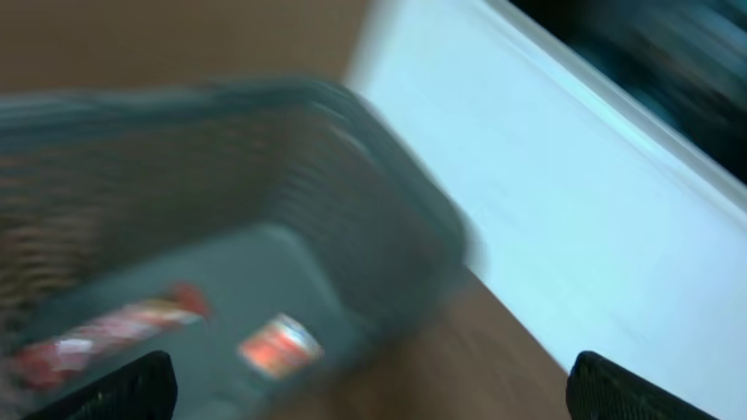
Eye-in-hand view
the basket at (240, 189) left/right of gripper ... left
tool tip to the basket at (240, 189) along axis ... 40.2 cm
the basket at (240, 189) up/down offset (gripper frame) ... down 10.6 cm
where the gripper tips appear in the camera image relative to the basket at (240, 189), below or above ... below
